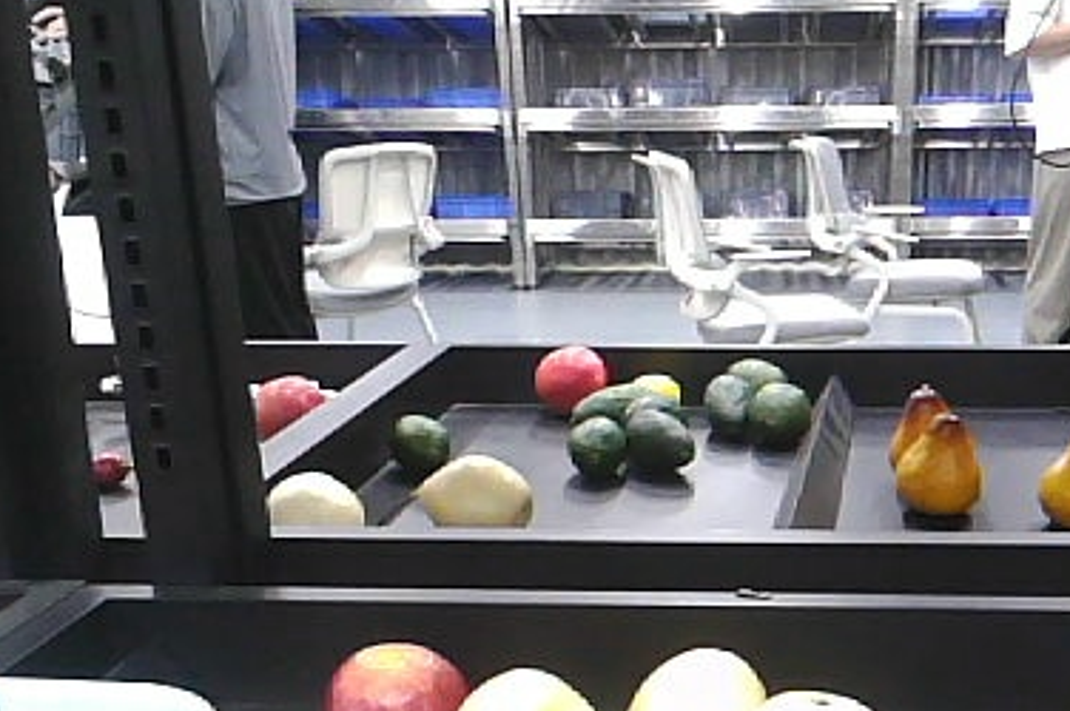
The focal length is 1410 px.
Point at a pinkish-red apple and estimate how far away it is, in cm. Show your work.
Location: (567, 373)
Edges: (538, 398), (595, 355)
Span in pixels = √((595 - 538)² + (398 - 355)²) = 71 px
Physical span ≈ 8.0 cm
Depth = focal length × physical span / span in pixels = 1410 × 8.0 / 71 = 158.9 cm
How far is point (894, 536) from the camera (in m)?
0.954
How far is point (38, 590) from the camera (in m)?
0.893
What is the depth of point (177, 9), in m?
0.822
